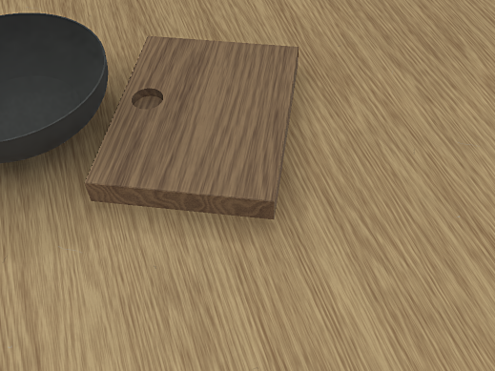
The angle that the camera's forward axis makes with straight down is 41°.
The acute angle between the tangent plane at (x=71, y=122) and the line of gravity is 6°.
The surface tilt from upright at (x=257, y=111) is 90°.
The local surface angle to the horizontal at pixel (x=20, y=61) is 38°.
